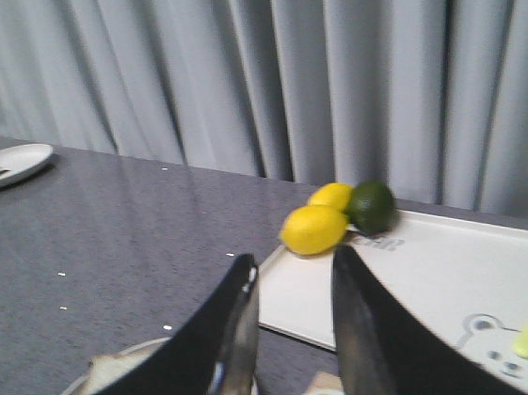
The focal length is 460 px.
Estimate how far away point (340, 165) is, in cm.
77.0
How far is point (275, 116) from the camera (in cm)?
82.3
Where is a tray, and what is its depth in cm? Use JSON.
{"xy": [473, 279], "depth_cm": 54.1}
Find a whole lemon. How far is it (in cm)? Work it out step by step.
Position in the image: (314, 228)
Opposite edges: (281, 229), (345, 229)
Size in pixels = 345 - 281 = 64 px
Physical size: about 8.5 cm
Distance = focal length * physical size / size in pixels = 460 * 8.5 / 64 = 61.1 cm
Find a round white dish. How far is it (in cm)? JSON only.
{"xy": [24, 160], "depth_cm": 110.6}
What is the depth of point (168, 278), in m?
0.64
